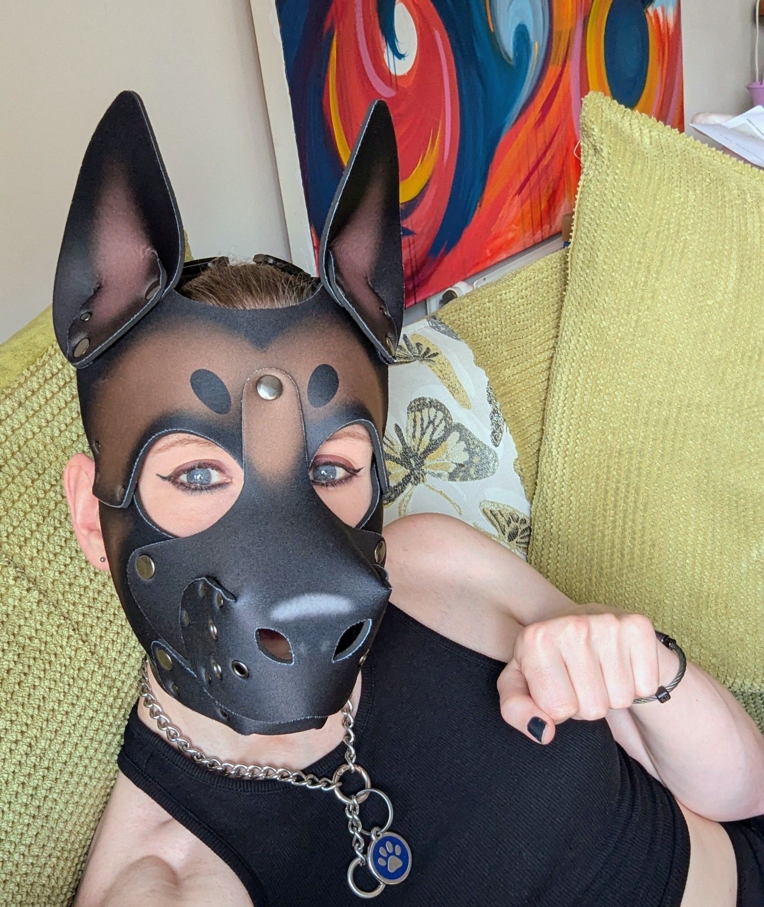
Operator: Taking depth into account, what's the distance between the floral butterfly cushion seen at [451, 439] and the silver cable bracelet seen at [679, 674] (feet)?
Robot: about 1.1 feet
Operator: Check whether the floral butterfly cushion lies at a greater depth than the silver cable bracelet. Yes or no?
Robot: yes
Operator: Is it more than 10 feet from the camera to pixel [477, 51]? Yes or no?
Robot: no
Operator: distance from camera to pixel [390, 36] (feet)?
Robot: about 5.1 feet
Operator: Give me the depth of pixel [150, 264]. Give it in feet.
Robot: about 3.0 feet
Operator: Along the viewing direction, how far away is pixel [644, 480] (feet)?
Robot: about 4.3 feet
